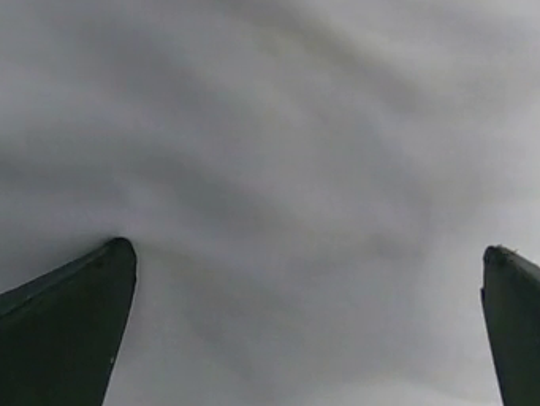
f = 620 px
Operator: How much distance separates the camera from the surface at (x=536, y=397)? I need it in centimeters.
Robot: The depth is 10.7 centimeters.
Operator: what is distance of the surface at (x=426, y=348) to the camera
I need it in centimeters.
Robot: I'd estimate 20.1 centimeters.
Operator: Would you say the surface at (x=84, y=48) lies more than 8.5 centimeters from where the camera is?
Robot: Yes
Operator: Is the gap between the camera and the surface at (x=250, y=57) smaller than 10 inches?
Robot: Yes
